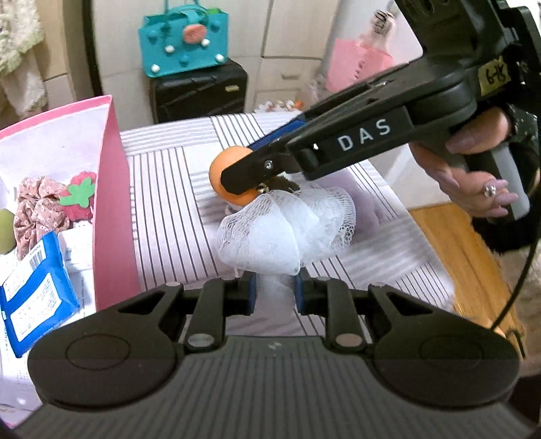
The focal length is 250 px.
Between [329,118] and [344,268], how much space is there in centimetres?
19.7

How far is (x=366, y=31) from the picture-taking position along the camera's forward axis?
31.46 inches

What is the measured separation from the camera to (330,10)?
881mm

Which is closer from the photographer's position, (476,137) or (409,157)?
(476,137)

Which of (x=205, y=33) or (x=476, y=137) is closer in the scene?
(x=476, y=137)

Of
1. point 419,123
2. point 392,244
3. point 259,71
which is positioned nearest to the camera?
point 419,123

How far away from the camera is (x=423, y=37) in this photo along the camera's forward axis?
0.387ft

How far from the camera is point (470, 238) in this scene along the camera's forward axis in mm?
1217

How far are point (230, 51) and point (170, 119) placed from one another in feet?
1.317

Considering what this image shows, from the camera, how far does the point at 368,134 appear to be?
0.279 feet

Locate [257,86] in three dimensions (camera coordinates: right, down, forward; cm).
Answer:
(-7.4, -58.7, 110.7)

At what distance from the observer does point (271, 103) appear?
3.989 feet

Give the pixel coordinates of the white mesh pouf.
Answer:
(287, 230)

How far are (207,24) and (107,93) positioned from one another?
1.606ft

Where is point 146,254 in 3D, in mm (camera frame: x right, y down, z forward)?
(-126, 45, 226)

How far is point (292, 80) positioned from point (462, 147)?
3.987ft

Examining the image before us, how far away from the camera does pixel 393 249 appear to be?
287 mm

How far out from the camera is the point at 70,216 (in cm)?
20.3
